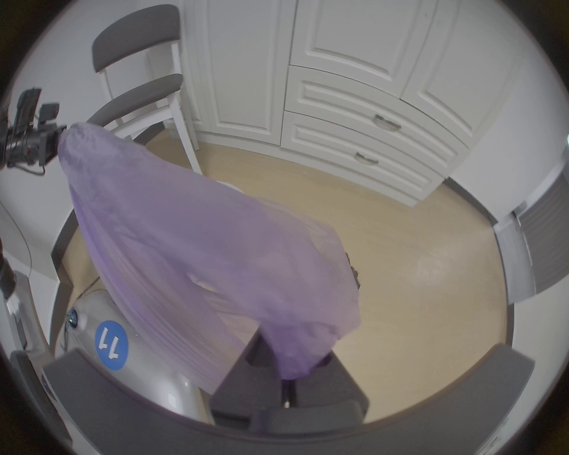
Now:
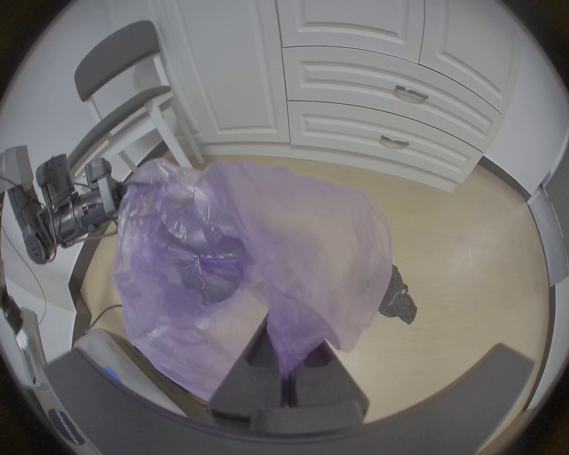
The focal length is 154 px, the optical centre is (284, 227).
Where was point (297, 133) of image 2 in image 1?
[287, 138]
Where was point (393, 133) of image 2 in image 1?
[367, 152]
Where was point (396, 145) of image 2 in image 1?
[367, 162]
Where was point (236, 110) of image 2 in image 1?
[238, 109]
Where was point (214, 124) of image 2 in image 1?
[215, 116]
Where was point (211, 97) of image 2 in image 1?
[217, 93]
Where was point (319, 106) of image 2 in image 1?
[309, 120]
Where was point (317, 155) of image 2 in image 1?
[301, 159]
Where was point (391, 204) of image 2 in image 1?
[356, 209]
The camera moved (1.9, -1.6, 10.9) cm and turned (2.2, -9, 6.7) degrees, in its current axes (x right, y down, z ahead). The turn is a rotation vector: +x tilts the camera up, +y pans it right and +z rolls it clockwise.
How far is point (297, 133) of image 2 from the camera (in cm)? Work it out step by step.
Same point in image 1: (287, 138)
Lens distortion: too large to triangulate
Estimated depth: about 54.5 cm
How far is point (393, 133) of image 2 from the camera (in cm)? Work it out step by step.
Same point in image 1: (367, 152)
Lens distortion: too large to triangulate
Estimated depth: about 41.4 cm
